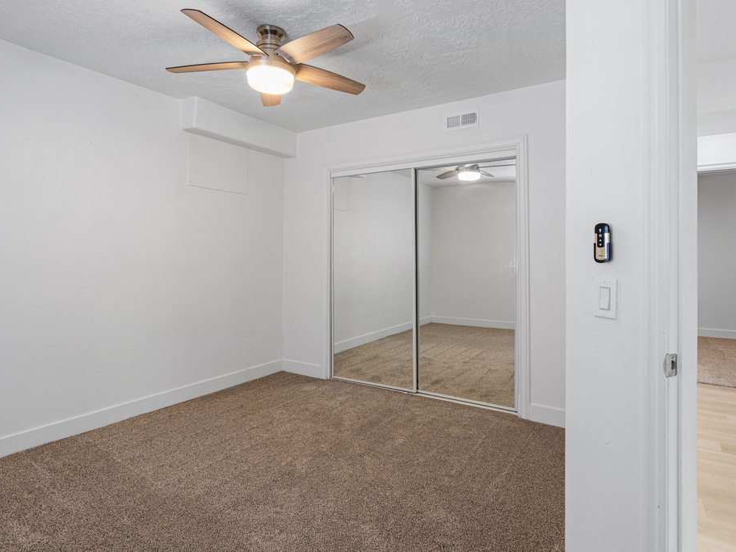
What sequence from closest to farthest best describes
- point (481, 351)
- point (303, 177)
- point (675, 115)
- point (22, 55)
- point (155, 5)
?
point (675, 115)
point (155, 5)
point (22, 55)
point (481, 351)
point (303, 177)

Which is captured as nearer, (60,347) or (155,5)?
(155,5)

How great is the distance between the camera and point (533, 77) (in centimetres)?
303

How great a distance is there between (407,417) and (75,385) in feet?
7.74

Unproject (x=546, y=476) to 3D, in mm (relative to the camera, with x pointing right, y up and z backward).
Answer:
(988, -1106, -2296)

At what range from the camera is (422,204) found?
3789 mm

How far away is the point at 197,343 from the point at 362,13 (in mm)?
2873

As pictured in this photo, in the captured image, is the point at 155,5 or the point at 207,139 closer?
the point at 155,5

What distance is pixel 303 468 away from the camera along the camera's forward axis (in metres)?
2.44

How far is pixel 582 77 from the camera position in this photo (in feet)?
4.02

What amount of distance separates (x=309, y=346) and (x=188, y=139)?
87.5 inches

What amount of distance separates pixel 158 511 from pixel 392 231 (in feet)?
8.95

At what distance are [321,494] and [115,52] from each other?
294 centimetres

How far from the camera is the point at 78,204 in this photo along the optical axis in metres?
2.96

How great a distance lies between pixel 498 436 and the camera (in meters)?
2.84

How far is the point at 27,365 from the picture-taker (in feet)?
9.00

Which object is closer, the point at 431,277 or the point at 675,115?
the point at 675,115

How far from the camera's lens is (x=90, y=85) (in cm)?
299

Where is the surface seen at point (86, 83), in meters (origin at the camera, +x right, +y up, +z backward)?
(-1.95, 1.33, -2.97)

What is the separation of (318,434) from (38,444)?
5.87 ft

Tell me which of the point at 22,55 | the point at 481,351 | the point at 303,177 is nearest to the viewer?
the point at 22,55

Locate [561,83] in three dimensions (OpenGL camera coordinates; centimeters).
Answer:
(142, 141, -304)

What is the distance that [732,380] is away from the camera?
154 inches
